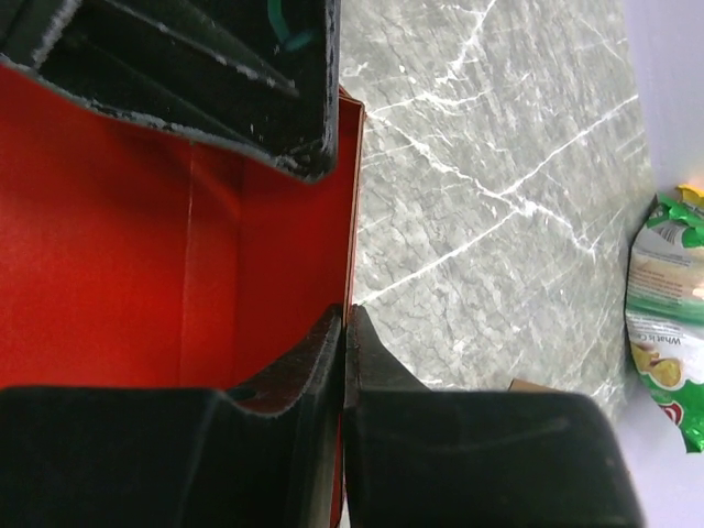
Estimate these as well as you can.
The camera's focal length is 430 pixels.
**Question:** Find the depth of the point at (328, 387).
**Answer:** About 7.9 centimeters.

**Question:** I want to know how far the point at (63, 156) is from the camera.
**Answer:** About 15.2 centimeters.

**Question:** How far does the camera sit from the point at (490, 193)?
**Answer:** About 32.8 centimeters.

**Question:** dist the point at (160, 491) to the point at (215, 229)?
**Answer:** About 17.0 centimeters.

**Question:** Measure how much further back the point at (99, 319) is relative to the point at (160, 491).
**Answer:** About 13.2 centimeters.

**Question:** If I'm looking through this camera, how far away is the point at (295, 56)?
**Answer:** About 9.7 centimeters.

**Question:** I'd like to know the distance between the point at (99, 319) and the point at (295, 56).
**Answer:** About 12.5 centimeters.

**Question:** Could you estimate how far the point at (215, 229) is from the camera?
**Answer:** About 18.9 centimeters.

